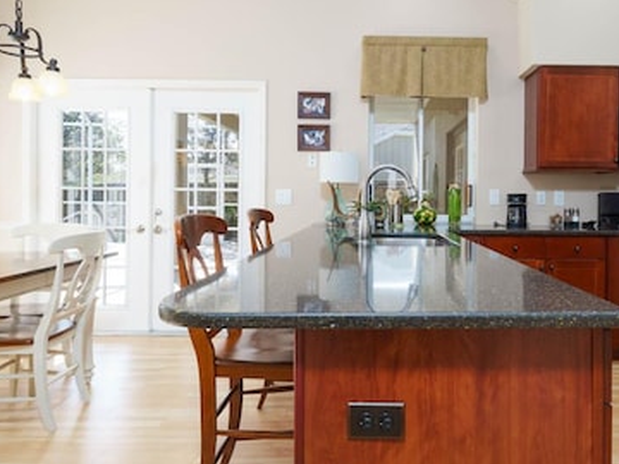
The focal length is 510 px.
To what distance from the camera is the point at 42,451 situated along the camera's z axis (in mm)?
2399

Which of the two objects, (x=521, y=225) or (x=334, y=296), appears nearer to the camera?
(x=334, y=296)

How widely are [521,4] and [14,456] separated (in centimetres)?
401

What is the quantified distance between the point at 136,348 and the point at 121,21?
2431mm

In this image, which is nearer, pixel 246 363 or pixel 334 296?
pixel 334 296

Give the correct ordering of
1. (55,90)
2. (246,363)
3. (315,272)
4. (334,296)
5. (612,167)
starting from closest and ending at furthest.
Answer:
(334,296) < (315,272) < (246,363) < (55,90) < (612,167)

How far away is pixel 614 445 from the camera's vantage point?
2.14 metres

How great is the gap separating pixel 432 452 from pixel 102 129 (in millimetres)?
3864

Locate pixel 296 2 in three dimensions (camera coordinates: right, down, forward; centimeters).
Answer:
(-8, -177, 388)

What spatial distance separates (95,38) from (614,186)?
4.11 meters

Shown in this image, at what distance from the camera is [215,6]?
395 cm

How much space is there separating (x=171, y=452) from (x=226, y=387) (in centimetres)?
92

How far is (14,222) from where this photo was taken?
4248 millimetres

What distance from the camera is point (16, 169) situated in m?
4.25

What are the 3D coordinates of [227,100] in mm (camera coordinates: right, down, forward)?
(-615, -1037, 4075)

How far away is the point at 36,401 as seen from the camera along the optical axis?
2566mm

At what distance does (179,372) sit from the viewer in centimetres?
334

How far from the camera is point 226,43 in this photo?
3.97 m

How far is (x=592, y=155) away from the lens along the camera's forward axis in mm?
3301

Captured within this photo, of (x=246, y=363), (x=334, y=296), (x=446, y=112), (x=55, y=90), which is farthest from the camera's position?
(x=446, y=112)

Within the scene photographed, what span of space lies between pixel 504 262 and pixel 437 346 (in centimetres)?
61

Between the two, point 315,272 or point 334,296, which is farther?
point 315,272

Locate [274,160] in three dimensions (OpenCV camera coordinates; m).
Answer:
(-0.25, -0.56, 4.00)
